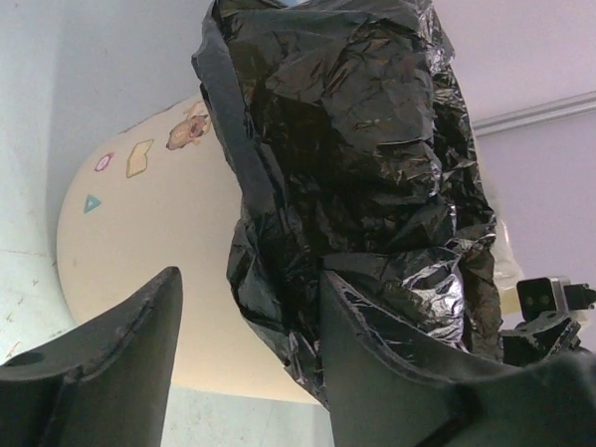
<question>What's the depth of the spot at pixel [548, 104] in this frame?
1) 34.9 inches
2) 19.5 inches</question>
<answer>1</answer>
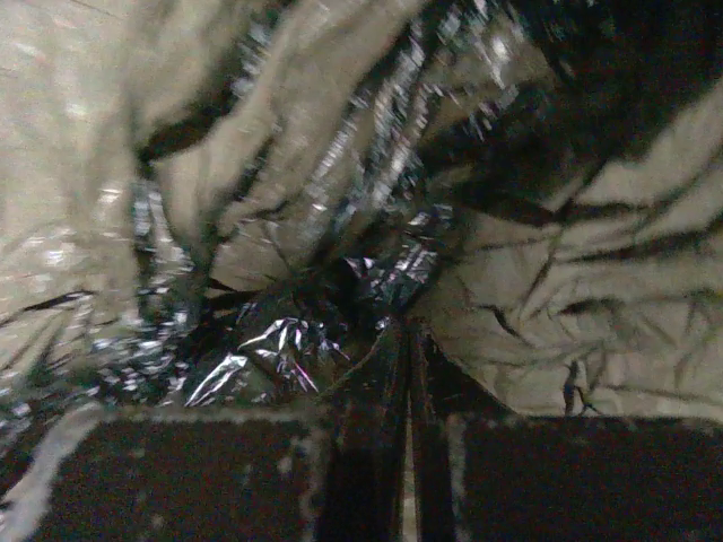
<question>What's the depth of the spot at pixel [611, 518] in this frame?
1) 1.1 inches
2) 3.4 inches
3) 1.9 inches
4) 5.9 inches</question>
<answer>1</answer>
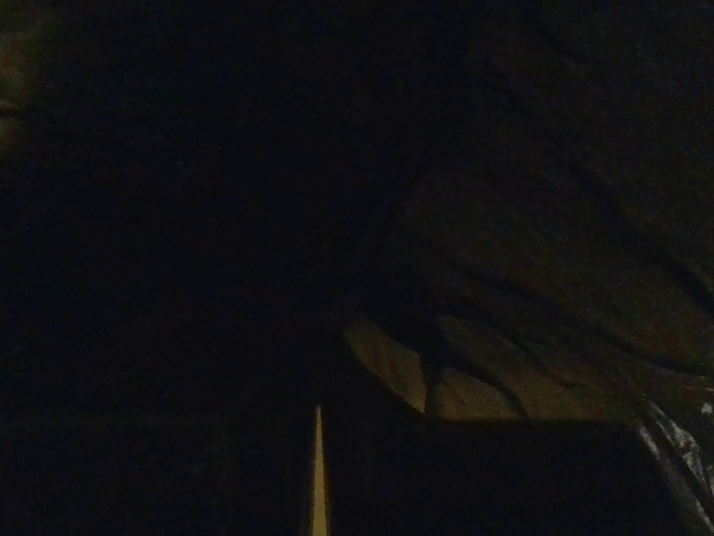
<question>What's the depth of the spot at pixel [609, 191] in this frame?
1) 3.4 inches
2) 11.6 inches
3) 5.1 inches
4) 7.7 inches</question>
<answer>3</answer>
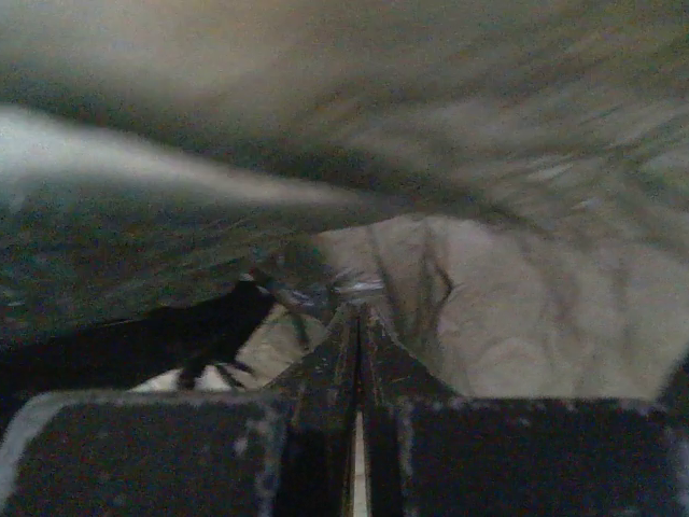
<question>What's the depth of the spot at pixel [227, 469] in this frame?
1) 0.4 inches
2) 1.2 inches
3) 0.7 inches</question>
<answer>2</answer>
